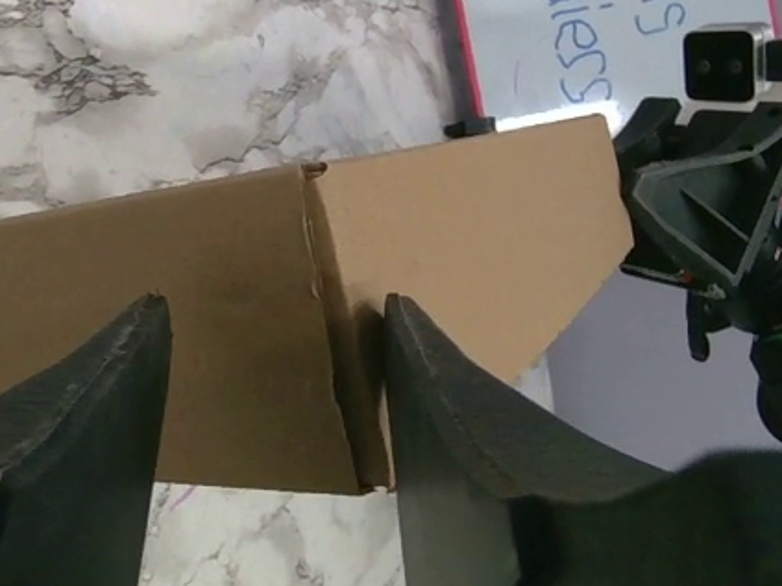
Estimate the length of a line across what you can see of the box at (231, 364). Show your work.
Real span: about 5.9 cm
Edge pixels: (198, 184), (254, 486)
Apparent span = sqrt((254 - 198)^2 + (486 - 184)^2) = 307 px
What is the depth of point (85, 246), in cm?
16.9
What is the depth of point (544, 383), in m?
0.83
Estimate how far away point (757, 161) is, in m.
0.39
